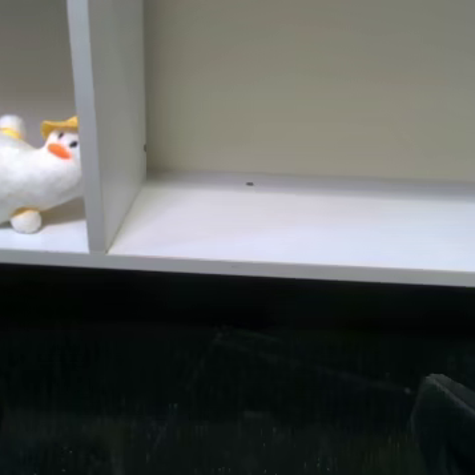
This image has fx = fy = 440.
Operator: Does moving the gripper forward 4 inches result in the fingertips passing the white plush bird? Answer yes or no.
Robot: No
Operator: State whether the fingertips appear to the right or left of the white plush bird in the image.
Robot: Right
